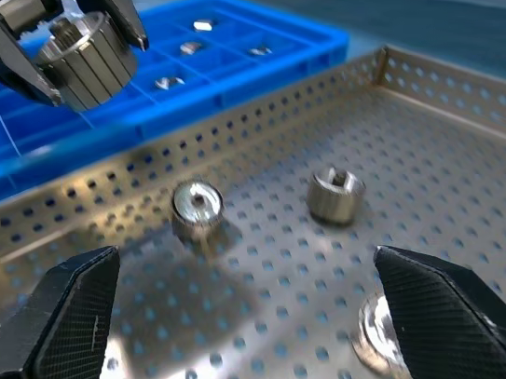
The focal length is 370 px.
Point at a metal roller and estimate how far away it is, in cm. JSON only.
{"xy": [90, 62], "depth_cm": 16.3}
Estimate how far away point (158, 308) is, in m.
0.21
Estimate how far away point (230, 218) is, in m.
0.26
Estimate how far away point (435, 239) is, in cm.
23.1
